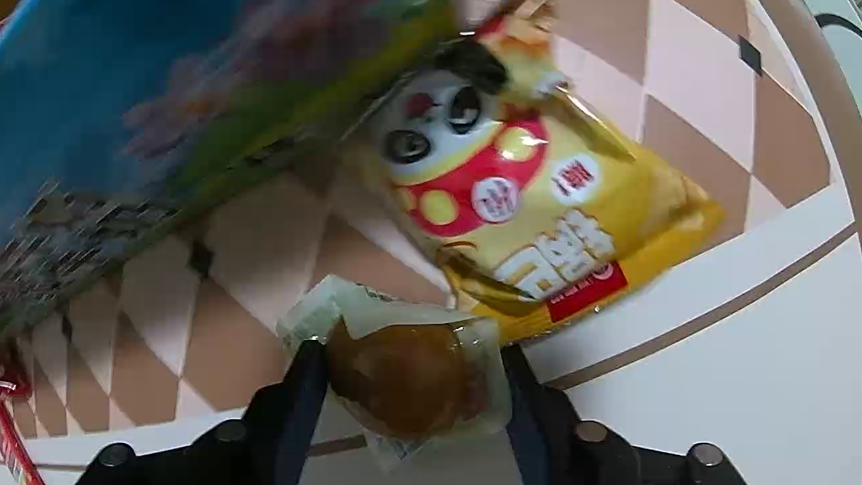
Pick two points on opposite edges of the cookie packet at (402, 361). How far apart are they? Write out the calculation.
Actual span ≈ 4.5 cm
Opposite edges: (346, 408), (464, 311)
Apparent span = √((464 − 346)² + (408 − 311)²) = 153 px
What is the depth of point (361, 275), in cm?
15.2
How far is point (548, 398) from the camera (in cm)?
9.0
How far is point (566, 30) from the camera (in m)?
0.14
